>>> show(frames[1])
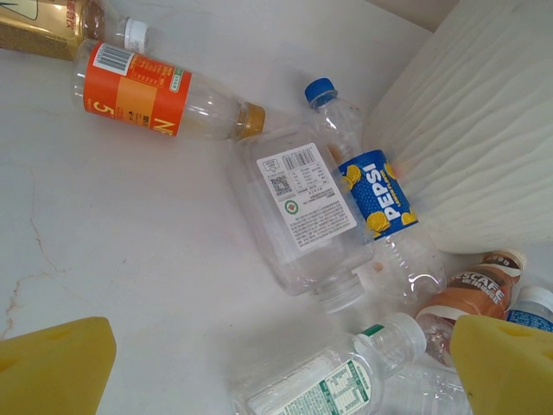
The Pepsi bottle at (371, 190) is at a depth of 303 millimeters.
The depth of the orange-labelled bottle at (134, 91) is 266 millimeters.
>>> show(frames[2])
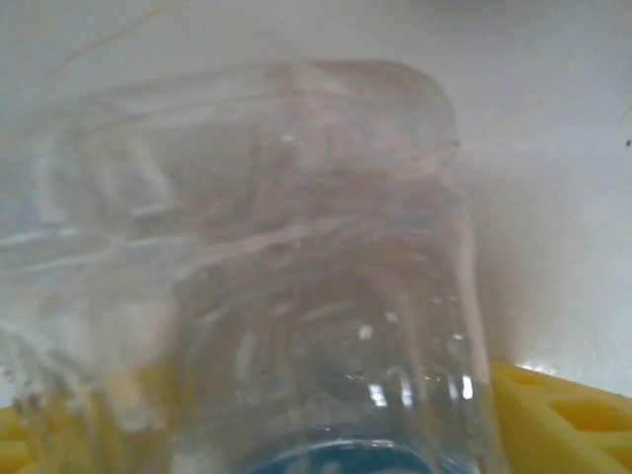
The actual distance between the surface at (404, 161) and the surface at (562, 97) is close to 37 millimeters.
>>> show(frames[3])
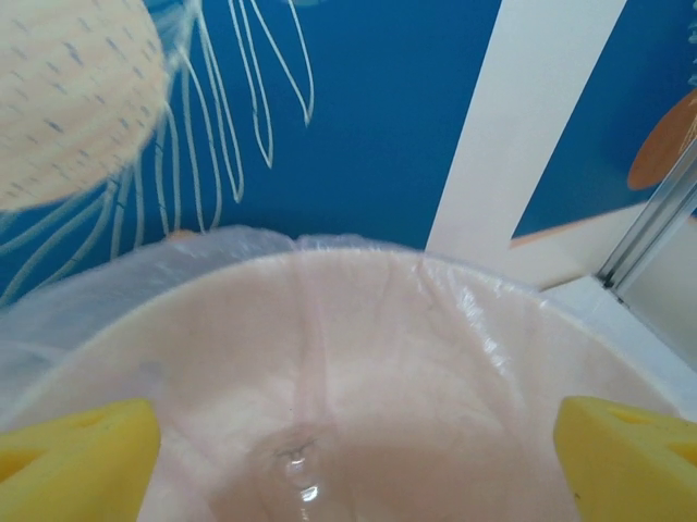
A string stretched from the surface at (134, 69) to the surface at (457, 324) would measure 212 millimeters.
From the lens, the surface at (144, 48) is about 215 millimeters away.
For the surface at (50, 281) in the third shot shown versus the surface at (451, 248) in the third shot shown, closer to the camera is the surface at (50, 281) in the third shot shown.
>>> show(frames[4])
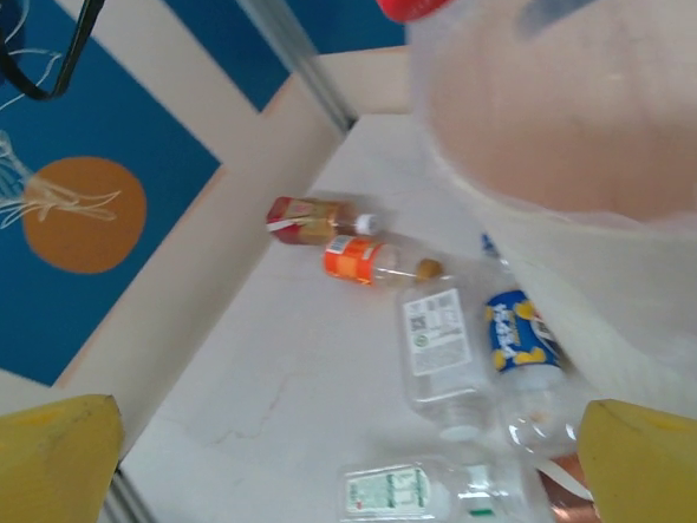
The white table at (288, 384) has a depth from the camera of 596 millimeters.
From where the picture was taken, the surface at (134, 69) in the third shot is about 219 millimeters away.
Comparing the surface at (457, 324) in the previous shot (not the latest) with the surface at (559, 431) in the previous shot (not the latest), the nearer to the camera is the surface at (559, 431) in the previous shot (not the latest).
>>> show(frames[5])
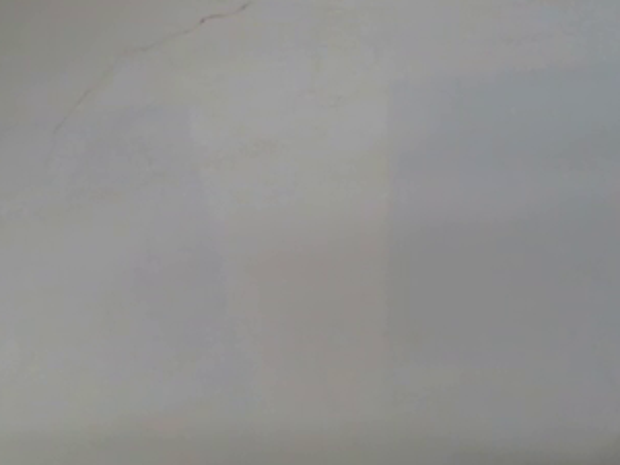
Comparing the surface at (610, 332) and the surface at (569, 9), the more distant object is the surface at (569, 9).
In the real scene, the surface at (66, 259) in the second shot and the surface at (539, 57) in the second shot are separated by 115 millimeters, point to point.
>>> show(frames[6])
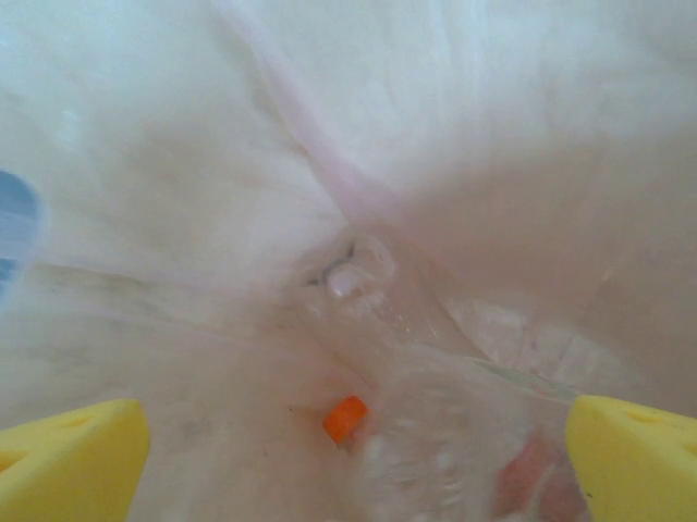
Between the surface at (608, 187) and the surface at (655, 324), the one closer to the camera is the surface at (655, 324).
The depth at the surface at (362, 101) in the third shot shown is 290 millimeters.
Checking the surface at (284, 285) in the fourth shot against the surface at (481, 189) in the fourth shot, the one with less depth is the surface at (481, 189) in the fourth shot.
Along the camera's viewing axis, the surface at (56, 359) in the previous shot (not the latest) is 211 millimeters out.
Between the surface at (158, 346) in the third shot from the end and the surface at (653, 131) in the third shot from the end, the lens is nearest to the surface at (653, 131) in the third shot from the end.
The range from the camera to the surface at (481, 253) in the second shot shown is 88 millimeters.
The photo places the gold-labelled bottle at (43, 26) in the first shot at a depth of 268 millimeters.
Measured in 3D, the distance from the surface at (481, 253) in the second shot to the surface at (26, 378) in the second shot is 110 millimeters.
